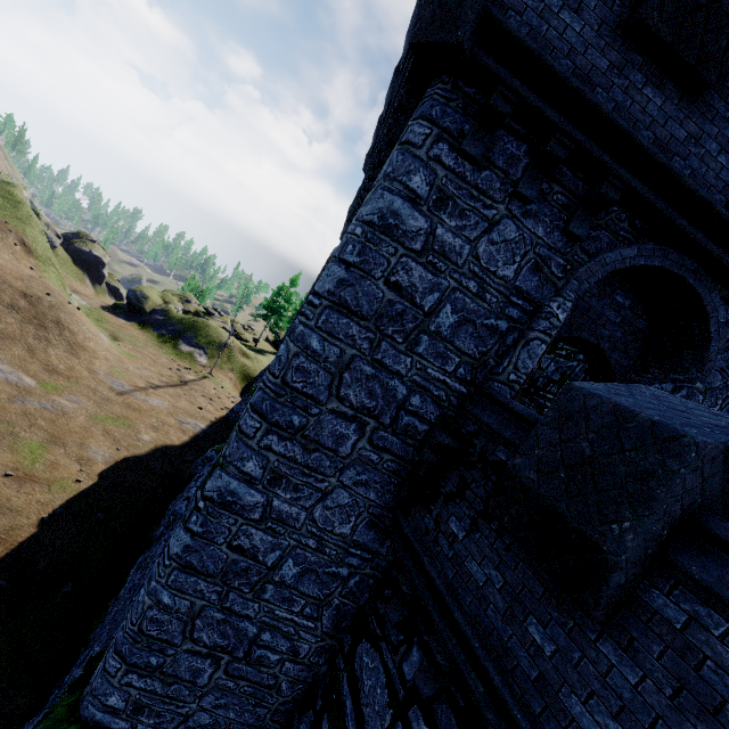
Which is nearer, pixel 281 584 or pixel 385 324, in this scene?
pixel 385 324

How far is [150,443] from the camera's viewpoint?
17.5m

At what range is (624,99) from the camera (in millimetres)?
4832

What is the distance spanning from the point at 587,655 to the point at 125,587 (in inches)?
444

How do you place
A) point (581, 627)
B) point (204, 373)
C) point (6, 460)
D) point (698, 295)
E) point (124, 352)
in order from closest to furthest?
point (581, 627)
point (698, 295)
point (6, 460)
point (124, 352)
point (204, 373)

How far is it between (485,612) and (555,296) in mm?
4497

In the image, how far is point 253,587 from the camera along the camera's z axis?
6.19 metres

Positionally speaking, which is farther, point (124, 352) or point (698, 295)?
point (124, 352)

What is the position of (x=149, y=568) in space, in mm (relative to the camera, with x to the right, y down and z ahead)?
(-5536, 5272, 9398)

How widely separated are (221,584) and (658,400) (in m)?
6.82

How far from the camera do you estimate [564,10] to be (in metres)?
4.54

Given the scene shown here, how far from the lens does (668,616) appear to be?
9.80 ft

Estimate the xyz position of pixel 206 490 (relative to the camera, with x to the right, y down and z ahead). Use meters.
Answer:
(-2.54, 2.03, 5.88)

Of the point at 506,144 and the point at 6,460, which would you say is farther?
the point at 6,460

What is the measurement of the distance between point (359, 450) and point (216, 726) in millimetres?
5892

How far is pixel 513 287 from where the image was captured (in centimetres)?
566

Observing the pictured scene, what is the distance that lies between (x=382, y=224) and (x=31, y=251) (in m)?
32.1

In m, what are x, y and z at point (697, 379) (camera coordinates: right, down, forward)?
(5.78, 0.27, 6.32)

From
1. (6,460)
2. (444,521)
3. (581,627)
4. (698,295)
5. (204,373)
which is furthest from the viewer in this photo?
(204,373)

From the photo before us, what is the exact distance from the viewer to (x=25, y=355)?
18.0m

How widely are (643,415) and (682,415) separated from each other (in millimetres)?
518

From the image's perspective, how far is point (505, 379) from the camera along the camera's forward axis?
5.75 metres

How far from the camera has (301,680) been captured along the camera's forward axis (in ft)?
21.9
